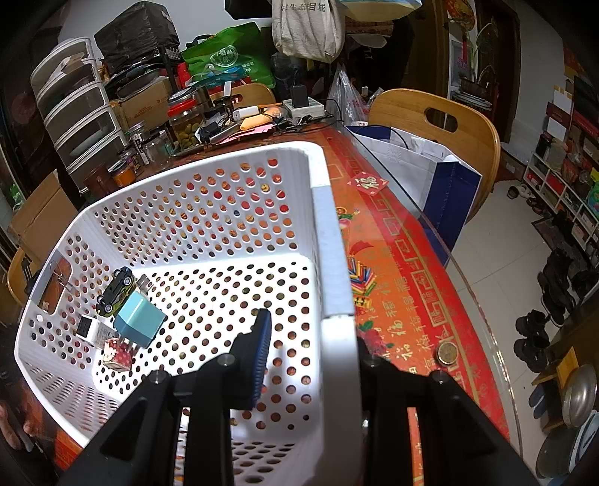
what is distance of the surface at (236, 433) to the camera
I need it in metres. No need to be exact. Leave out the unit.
0.14
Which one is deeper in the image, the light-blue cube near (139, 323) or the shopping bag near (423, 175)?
shopping bag
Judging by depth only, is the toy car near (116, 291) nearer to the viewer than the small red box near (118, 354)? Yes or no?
No.
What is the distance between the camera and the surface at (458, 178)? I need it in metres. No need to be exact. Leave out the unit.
0.38
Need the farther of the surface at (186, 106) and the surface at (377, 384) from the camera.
surface at (186, 106)
